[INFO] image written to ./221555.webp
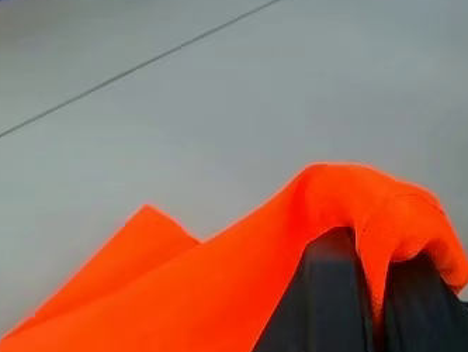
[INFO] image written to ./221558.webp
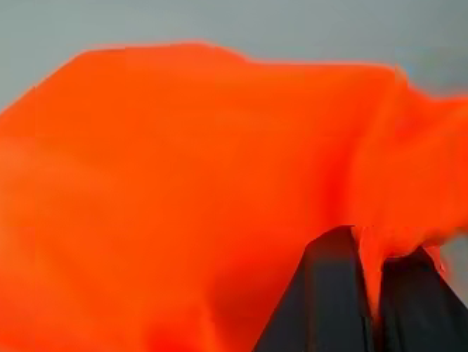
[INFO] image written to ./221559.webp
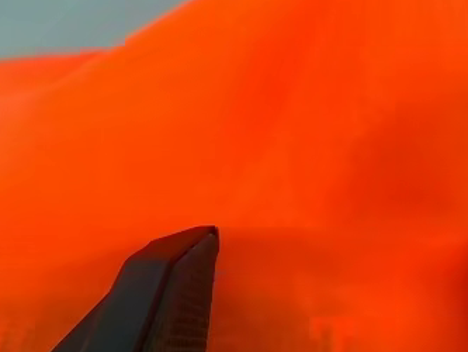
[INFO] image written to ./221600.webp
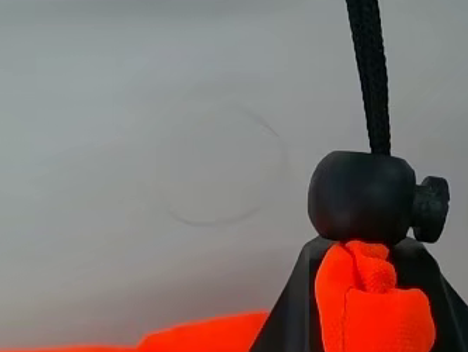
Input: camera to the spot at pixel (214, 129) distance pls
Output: roughly 19.2 centimetres
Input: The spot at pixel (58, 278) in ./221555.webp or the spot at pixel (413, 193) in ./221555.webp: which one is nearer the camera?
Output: the spot at pixel (413, 193) in ./221555.webp
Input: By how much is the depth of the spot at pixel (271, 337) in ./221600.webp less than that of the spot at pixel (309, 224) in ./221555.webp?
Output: 3.5 centimetres
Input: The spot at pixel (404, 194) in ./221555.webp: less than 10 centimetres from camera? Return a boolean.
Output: true
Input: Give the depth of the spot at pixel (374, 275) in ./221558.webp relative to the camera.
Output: roughly 7.2 centimetres
